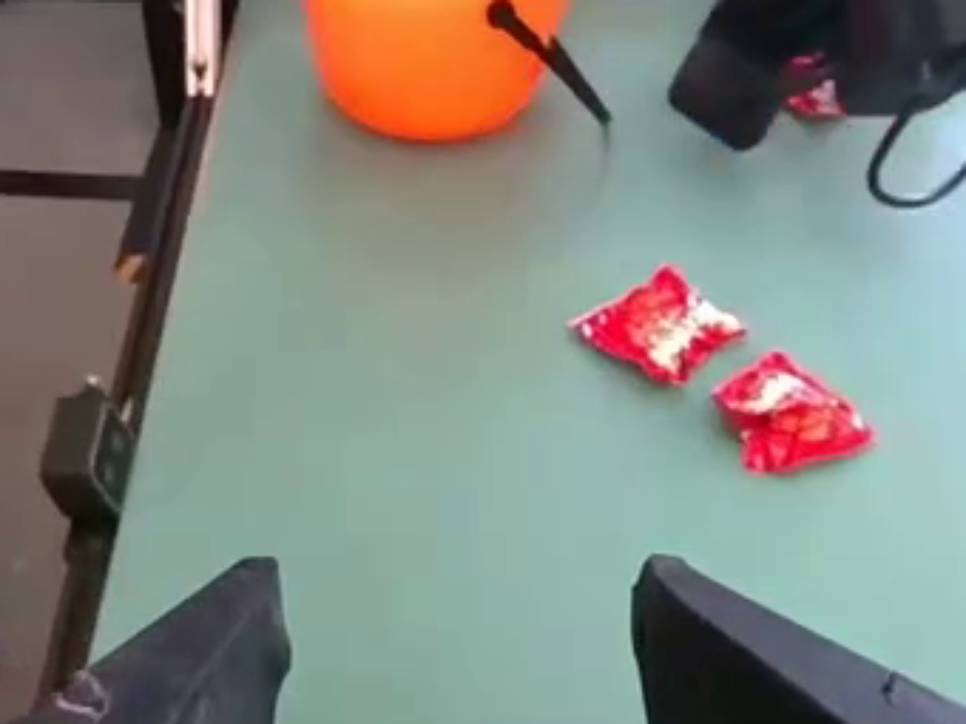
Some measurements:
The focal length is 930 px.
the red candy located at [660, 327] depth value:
52 centimeters
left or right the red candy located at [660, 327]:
Right
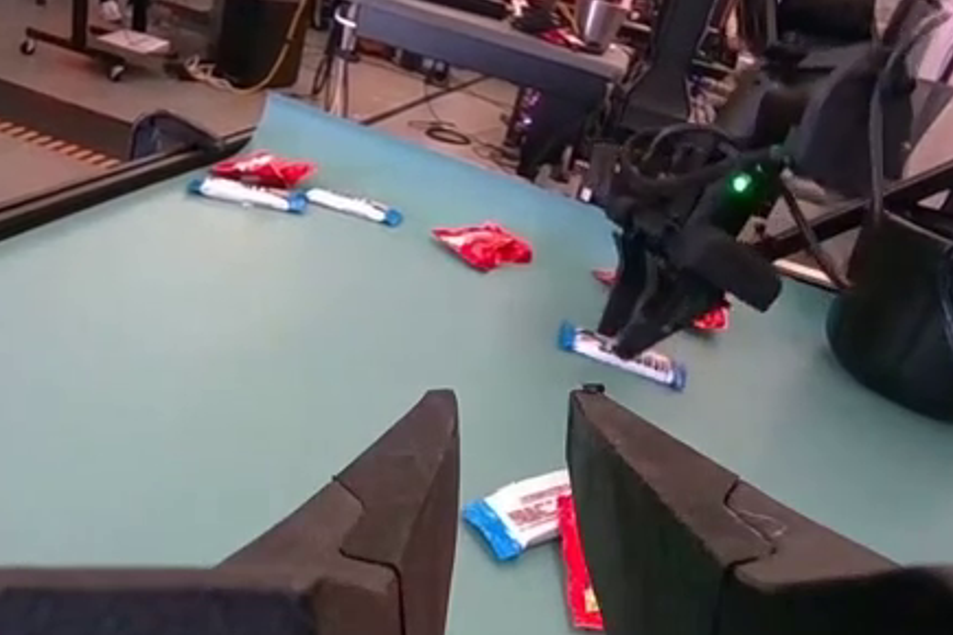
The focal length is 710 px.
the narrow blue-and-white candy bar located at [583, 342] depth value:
51 centimeters
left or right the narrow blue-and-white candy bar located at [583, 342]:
Right
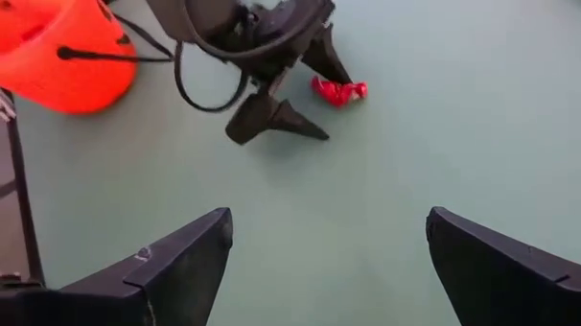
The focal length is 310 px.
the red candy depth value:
37 centimeters
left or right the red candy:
Right
